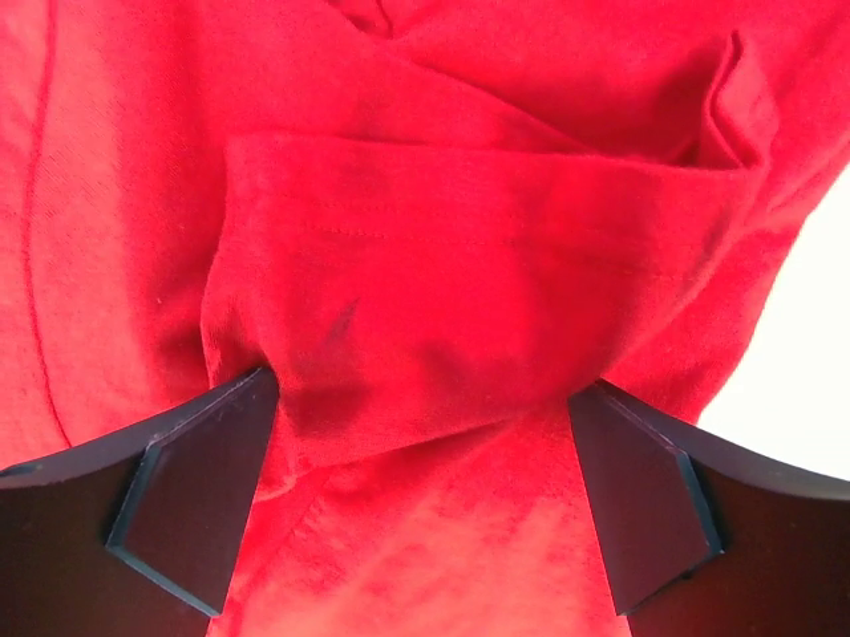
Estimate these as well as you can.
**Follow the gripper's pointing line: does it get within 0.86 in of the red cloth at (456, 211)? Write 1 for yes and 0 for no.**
0

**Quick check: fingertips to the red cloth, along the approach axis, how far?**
0.8 in

